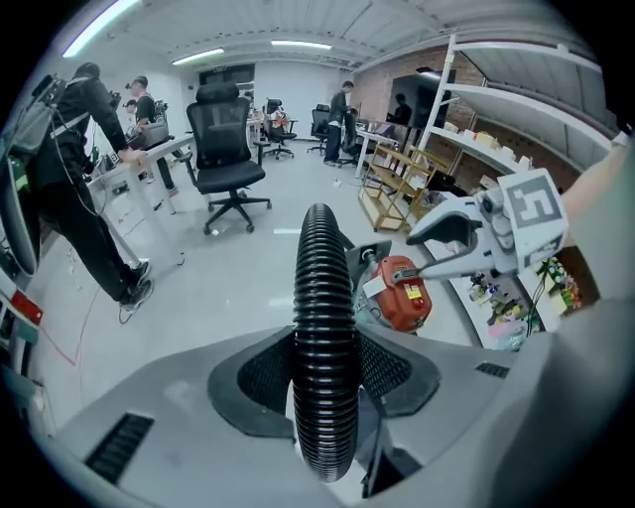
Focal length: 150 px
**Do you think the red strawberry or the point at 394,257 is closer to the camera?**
not visible

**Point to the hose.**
320,297

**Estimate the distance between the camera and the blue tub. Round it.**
blue tub not found

